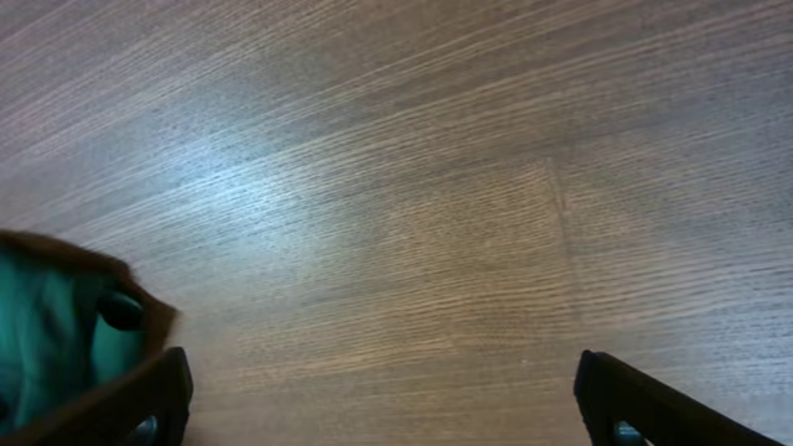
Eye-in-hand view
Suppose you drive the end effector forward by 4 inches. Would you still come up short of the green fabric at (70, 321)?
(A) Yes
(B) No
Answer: (A)
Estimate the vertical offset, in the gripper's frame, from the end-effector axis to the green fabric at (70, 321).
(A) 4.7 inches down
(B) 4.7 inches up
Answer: (A)
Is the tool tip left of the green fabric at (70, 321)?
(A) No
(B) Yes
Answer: (A)
